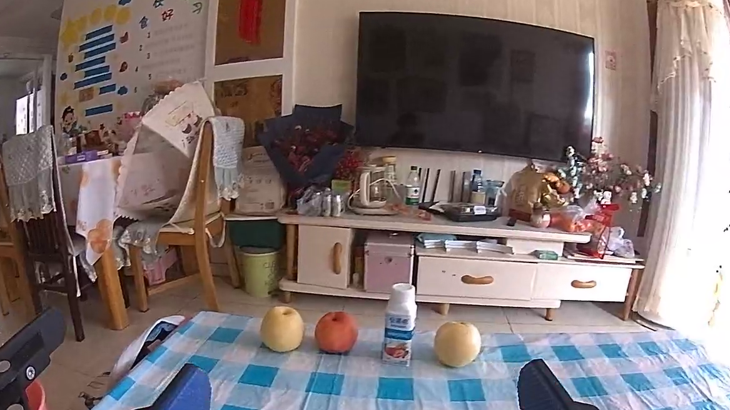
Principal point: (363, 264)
- quick one: x, y, z of the red apple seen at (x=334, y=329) from the camera in cm? axes x right, y down, z forward.
= (-5.7, 12.2, 65.9)
- Report x, y, z in cm for the small white bottle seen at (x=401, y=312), relative to the camera, with axes x right, y down, z forward.
= (5.4, 8.6, 61.8)
